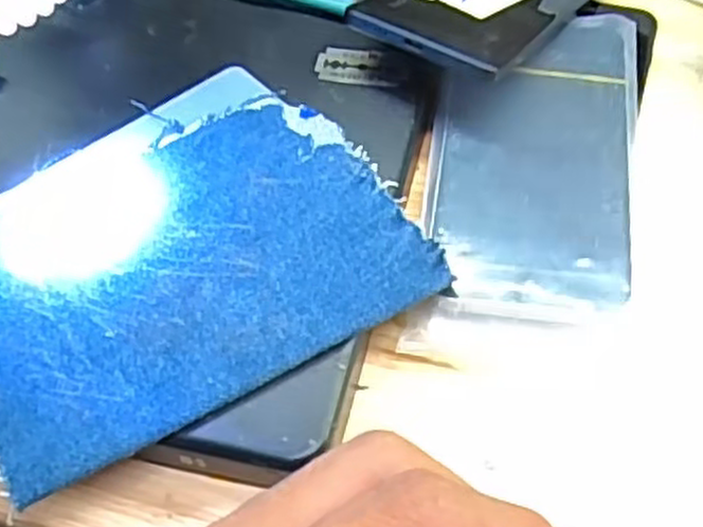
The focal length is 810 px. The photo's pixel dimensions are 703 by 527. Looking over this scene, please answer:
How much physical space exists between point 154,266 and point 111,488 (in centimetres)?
8.0

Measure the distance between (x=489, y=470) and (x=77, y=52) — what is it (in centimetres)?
28.2

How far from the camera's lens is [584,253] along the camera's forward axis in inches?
12.04

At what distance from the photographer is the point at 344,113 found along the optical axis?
0.344 meters

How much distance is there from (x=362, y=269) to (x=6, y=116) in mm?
192

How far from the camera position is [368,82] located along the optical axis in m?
0.358

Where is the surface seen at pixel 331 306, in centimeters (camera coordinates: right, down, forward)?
(-0.7, 1.5, 28.9)

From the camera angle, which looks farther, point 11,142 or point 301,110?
point 11,142

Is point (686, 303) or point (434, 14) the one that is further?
point (434, 14)

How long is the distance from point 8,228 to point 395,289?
0.151 m

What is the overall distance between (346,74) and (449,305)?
123 mm

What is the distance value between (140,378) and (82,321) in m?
0.033

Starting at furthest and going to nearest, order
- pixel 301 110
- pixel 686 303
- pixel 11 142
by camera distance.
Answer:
pixel 11 142 > pixel 301 110 > pixel 686 303

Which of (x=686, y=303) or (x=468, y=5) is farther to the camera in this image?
(x=468, y=5)

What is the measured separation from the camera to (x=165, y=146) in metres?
0.335

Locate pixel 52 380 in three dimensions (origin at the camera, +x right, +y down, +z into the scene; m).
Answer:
(-0.101, 0.040, 0.276)

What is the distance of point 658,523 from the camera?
0.265 metres

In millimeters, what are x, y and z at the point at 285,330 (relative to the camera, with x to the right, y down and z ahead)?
(-23, 24, 284)

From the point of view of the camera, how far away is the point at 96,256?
0.304m

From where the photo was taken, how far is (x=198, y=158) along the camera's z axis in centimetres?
33.1

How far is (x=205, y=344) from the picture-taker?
0.924 feet

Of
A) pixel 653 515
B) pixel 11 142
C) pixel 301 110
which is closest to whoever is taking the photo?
pixel 653 515

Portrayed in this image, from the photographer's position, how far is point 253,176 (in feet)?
1.065
